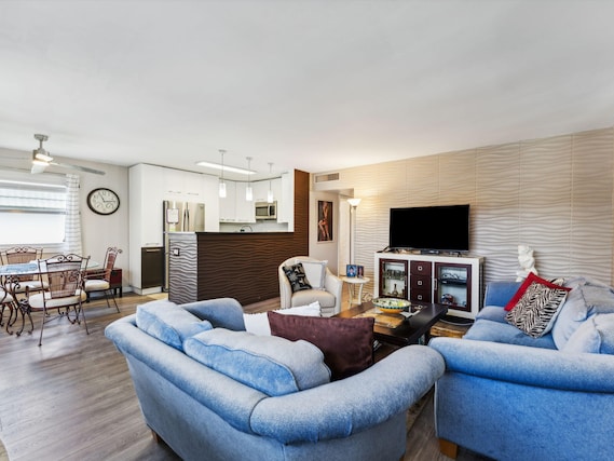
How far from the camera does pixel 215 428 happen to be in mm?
1152

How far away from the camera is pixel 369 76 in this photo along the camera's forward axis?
2335mm

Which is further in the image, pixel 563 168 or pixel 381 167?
pixel 381 167

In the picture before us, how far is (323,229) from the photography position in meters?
6.71

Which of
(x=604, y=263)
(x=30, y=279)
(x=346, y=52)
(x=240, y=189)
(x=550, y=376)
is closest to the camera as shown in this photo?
(x=550, y=376)

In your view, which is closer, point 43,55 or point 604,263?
point 43,55

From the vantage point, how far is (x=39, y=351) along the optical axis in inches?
120

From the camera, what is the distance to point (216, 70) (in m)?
2.28

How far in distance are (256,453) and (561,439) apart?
4.52ft

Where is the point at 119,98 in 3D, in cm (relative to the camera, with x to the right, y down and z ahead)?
(-176, -123, 279)

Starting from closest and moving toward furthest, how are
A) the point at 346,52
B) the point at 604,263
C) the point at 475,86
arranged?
the point at 346,52, the point at 475,86, the point at 604,263

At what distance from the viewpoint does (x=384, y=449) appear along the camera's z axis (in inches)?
51.2

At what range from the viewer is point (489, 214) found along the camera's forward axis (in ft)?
14.3

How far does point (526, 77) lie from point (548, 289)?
5.65 ft

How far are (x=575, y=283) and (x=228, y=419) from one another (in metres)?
3.09

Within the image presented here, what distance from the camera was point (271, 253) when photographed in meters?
5.50

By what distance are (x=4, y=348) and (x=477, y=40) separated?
16.6ft

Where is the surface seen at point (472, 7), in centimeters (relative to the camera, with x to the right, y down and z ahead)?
(90, -122, 160)

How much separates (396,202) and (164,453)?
4.60 meters

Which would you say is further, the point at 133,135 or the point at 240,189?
the point at 240,189

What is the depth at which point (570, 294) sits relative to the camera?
2.27 m

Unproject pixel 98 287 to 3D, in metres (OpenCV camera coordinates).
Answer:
(-3.02, 0.83, 4.32)

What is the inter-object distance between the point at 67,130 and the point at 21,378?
2833 millimetres
